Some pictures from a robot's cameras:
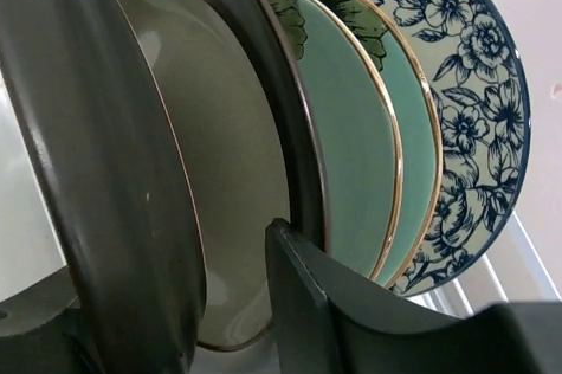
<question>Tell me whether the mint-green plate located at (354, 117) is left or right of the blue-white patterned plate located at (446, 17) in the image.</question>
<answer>left</answer>
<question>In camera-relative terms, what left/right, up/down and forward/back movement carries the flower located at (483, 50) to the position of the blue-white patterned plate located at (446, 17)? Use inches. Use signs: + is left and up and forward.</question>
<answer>[0.4, 0.7, 0.5]</answer>
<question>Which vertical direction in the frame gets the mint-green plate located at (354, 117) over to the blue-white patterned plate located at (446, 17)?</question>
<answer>up</answer>
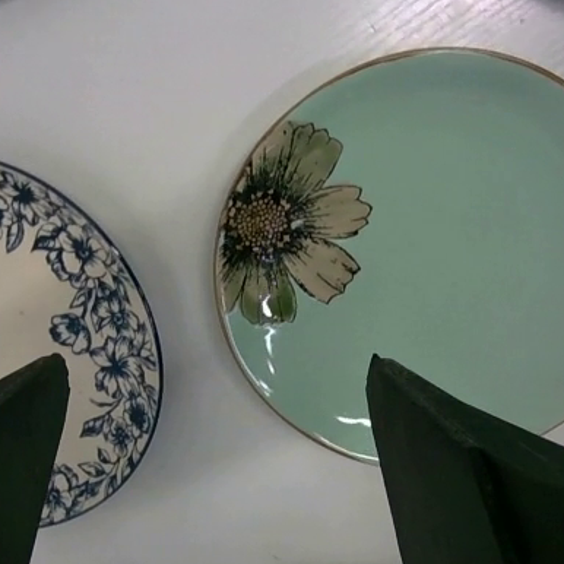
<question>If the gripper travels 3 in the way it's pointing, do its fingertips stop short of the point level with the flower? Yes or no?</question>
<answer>Yes.</answer>
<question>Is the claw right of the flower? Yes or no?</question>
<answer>No.</answer>
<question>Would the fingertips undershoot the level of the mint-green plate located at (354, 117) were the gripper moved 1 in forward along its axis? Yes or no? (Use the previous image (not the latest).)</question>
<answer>Yes.</answer>
